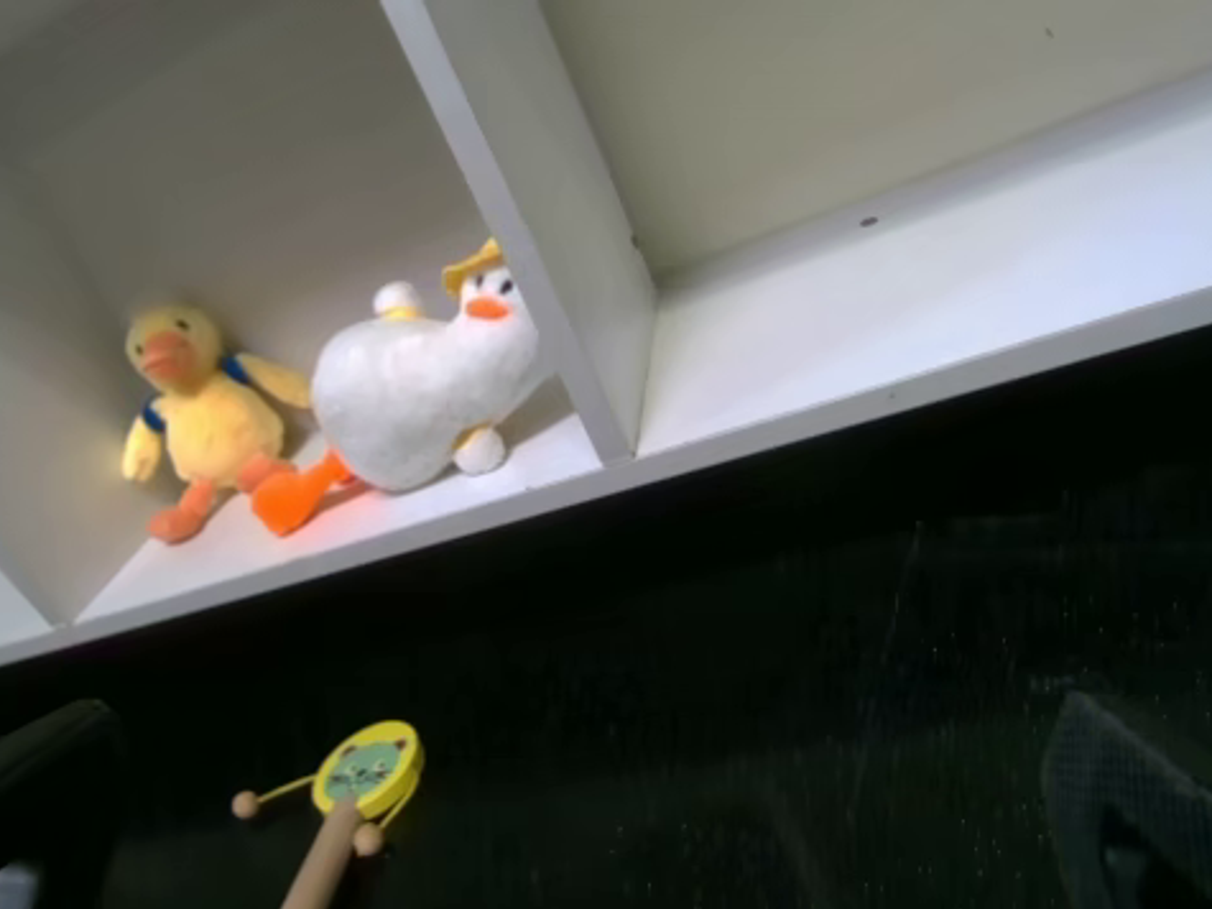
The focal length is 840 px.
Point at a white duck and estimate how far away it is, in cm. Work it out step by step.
Position in the image: (414, 384)
Edges: (353, 324), (423, 480)
Apparent span = sqrt((423 - 353)^2 + (480 - 324)^2) = 171 px
Actual span: about 7.6 cm
Distance = focal length * actual span / apparent span = 840 * 7.6 / 171 = 37.3 cm
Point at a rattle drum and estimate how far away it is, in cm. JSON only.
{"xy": [353, 772], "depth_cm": 36.0}
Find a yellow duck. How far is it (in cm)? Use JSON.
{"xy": [200, 412], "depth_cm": 46.7}
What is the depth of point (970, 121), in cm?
41.5
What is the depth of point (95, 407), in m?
0.488
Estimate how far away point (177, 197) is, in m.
0.471
